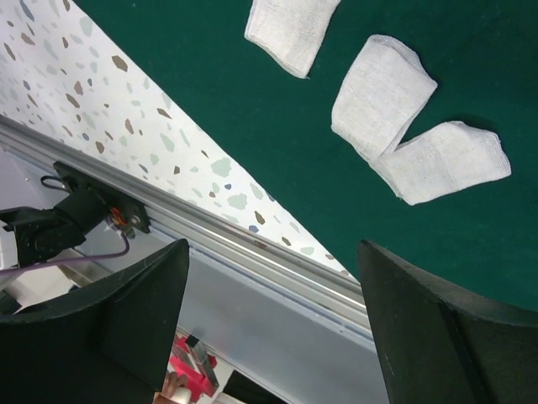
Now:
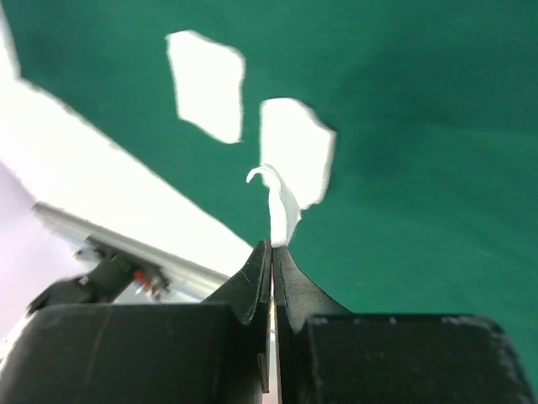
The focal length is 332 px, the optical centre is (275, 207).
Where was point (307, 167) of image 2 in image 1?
[383, 119]
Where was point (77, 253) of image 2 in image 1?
[40, 179]
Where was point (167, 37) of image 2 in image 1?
out of view
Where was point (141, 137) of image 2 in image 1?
[171, 54]
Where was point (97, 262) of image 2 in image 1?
[65, 191]
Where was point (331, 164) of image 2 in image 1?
[411, 121]
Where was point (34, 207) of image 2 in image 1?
out of view
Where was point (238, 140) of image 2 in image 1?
[304, 75]
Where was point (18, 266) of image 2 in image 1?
out of view
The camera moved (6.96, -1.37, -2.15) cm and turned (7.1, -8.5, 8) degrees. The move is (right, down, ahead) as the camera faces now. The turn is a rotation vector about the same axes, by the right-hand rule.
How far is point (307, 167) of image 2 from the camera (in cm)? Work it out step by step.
Same point in image 1: (383, 119)
Lens distortion: small
Without the rotation = (383, 119) rotated by (-7.1, 8.5, -8) degrees = (425, 140)
Parallax in x = 425 − 307 = 118 px
Pixels from centre = 425 − 275 = 150 px
Depth = (focal length × move right − pixels from centre × move ahead) ÷ parallax = (332 × 6.96 − 150 × (-2.15)) ÷ 118 = (2310.72 − (-322.5)) ÷ 118 = 2633.22 ÷ 118 = 22.3 cm
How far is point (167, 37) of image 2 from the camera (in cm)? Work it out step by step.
Same point in image 1: out of view, so can't triangulate
Depth by eye ≈ 21.7 cm
